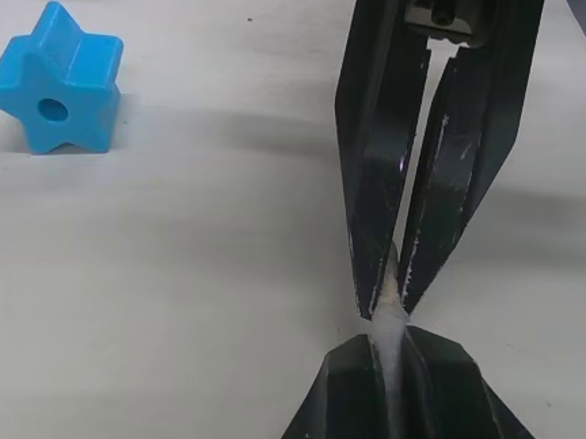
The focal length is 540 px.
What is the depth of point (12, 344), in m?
0.118
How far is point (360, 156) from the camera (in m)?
0.097
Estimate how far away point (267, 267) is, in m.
0.133
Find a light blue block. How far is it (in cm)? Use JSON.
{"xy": [53, 83], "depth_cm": 14.0}
